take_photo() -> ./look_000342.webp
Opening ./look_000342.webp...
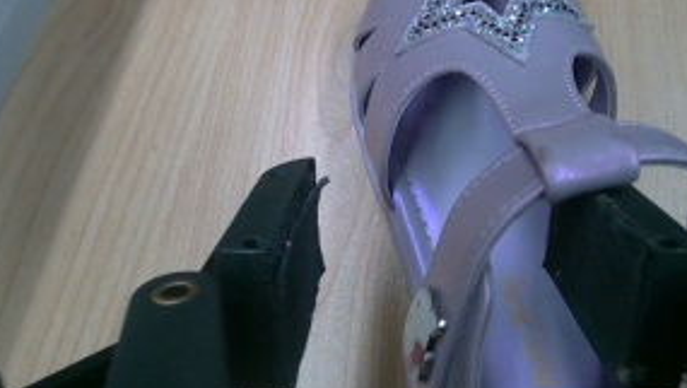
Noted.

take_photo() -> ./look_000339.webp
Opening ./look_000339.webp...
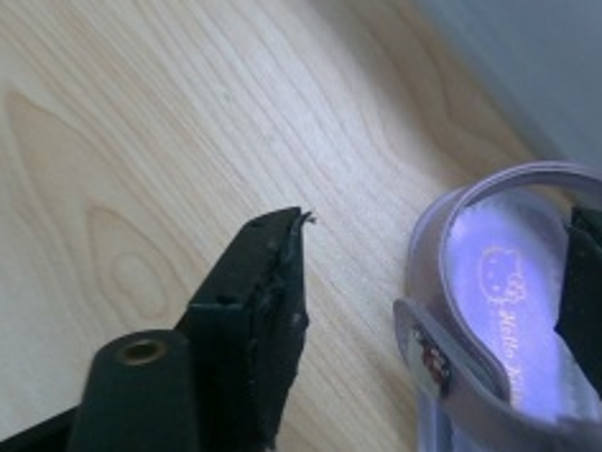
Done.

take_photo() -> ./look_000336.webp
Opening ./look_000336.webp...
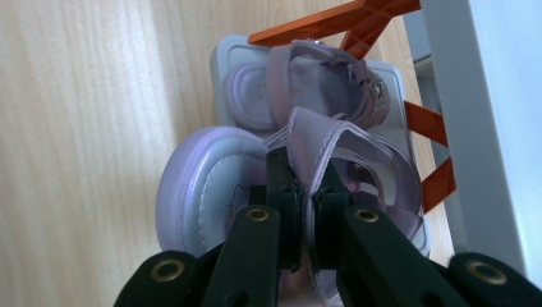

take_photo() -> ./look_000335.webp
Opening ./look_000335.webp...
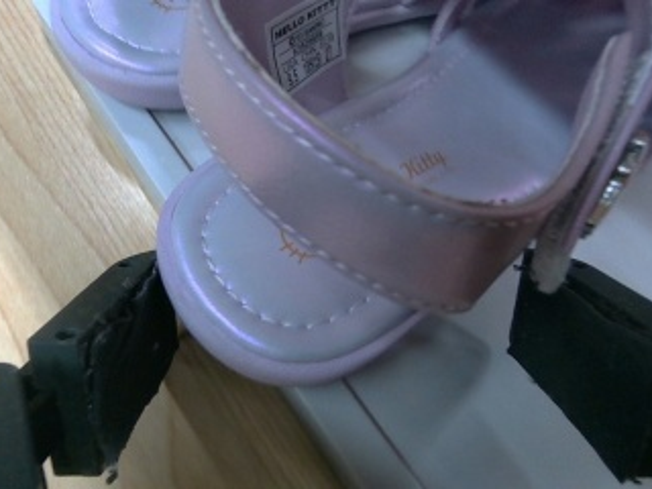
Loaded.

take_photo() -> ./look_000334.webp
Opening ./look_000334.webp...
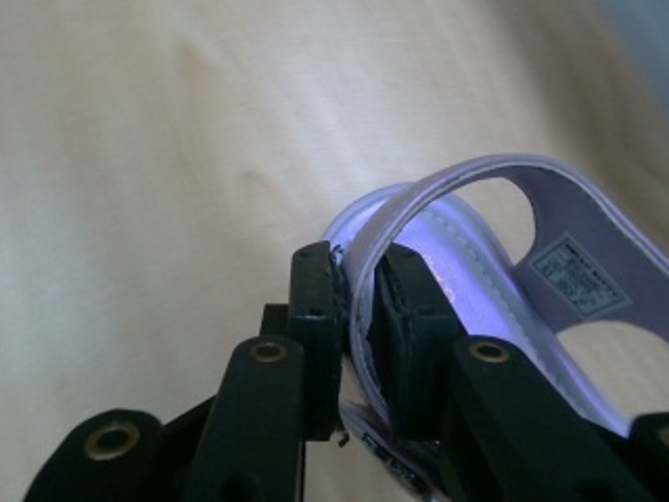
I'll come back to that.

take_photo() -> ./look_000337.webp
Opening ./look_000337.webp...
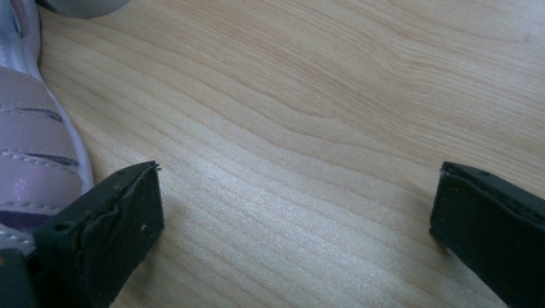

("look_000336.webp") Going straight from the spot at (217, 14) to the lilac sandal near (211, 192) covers 184 mm.
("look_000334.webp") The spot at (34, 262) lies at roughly 154 mm from the camera.
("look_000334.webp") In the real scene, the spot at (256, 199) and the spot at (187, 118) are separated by 42 mm, point to point.
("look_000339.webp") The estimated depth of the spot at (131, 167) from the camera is 206 mm.
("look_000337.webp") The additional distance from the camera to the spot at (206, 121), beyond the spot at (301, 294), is 28 mm.
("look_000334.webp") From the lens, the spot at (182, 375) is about 146 mm away.
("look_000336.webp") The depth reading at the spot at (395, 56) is 376 mm.
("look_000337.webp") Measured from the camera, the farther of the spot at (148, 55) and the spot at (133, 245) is the spot at (148, 55).
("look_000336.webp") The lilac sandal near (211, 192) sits 110 mm from the camera.
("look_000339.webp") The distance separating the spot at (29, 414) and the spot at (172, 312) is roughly 50 mm.
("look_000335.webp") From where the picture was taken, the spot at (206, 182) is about 82 mm away.
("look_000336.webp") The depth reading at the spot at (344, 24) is 226 mm.
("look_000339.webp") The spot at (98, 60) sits 222 mm from the camera.
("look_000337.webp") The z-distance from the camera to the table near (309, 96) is 119 mm.
